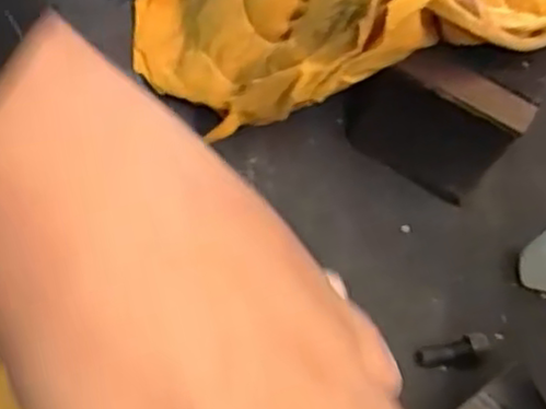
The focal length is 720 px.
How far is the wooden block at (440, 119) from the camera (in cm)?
32.2
